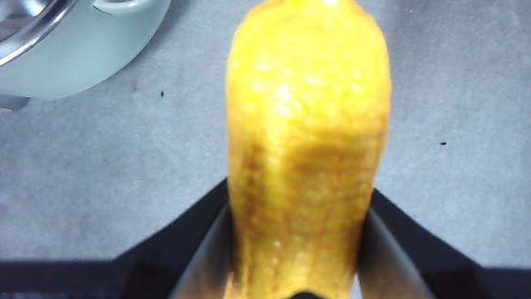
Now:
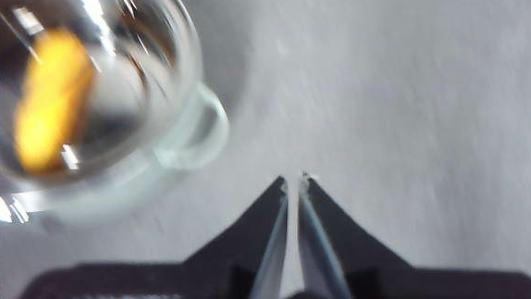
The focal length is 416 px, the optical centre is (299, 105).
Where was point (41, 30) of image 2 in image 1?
out of view
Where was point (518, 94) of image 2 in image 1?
out of view
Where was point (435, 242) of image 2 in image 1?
[513, 78]
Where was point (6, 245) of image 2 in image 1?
[2, 126]
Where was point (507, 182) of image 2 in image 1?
out of view
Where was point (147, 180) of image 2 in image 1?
[107, 37]
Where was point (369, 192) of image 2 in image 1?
[419, 23]
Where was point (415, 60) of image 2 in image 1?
out of view
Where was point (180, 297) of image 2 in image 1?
on the gripper
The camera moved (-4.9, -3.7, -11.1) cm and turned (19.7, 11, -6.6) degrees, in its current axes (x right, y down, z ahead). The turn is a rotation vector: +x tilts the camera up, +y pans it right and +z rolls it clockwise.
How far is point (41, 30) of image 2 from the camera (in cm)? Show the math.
Same point in image 1: out of view, so can't triangulate
Depth: about 40.0 cm
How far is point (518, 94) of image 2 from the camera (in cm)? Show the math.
Same point in image 1: out of view, so can't triangulate
Depth: about 57.4 cm
